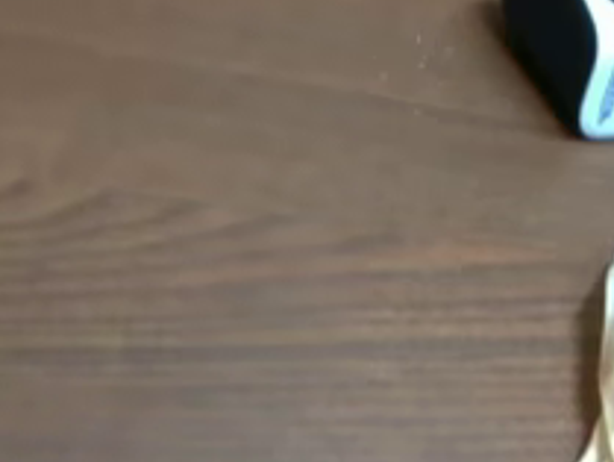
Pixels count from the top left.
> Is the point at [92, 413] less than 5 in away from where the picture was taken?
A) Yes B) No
B)
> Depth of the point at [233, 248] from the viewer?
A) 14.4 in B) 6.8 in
A)
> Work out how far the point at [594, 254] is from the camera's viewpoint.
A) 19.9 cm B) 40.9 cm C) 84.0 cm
B)
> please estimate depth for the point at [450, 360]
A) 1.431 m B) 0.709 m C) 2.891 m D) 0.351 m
D)
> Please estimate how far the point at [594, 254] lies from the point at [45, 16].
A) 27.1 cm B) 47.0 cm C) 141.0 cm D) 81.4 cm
A)
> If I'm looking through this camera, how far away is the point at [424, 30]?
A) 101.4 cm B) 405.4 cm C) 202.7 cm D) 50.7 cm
D)
